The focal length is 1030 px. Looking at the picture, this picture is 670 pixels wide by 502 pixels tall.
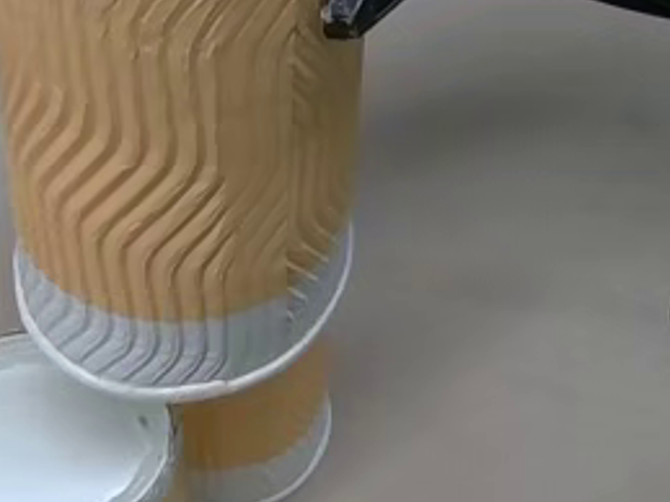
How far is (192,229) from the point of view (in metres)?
0.152

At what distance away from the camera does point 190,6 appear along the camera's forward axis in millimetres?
130

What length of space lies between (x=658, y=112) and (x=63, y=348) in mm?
317

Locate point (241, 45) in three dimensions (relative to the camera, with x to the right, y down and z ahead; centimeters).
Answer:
(-1.3, -2.7, 13.6)

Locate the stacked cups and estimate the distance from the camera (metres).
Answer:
(156, 146), 0.142 metres

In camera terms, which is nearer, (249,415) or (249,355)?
(249,355)

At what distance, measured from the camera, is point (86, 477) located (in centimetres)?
18.1

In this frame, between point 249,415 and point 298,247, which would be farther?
point 249,415

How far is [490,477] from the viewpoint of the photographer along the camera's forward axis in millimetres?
283

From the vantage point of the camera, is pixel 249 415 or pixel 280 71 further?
pixel 249 415

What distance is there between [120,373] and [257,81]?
59mm

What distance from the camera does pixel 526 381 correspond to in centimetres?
31.0

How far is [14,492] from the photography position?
17.7 centimetres

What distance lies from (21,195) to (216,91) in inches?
1.68

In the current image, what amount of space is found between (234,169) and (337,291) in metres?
0.043

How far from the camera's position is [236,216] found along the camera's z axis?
0.503ft

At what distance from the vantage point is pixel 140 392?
0.171 metres

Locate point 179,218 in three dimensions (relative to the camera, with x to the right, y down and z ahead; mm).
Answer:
(-23, -5, 151)
